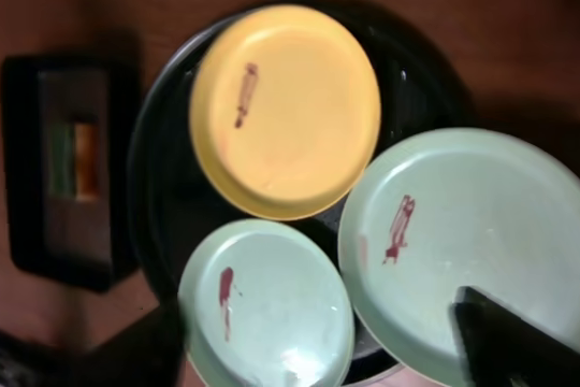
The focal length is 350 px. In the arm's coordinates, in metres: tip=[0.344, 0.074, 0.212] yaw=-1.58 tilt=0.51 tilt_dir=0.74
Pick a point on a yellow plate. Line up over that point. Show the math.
Yellow plate: pixel (284, 108)
Going straight down, the gripper lands at: (403, 219)
Gap right in the picture ~ -0.112 m
Gap up in the picture ~ 0.100 m
Picture right, in the arm's axes = (cos(yaw), sin(yaw)) = (cos(-1.58), sin(-1.58)) = (-0.009, -1.000)
Picture up, in the arm's axes = (-sin(yaw), cos(yaw)) = (1.000, -0.009)
Move = gap right * picture right + gap up * picture up = -0.112 * (-0.009, -1.000) + 0.100 * (1.000, -0.009) = (0.101, 0.111) m
Goal = tip + move = (0.344, 0.074) + (0.101, 0.111) = (0.445, 0.185) m
Distance to move = sqrt(0.101**2 + 0.111**2) = 0.150 m
Lined up before moving (within 0.02 m)? 0.150 >= 0.02, so no
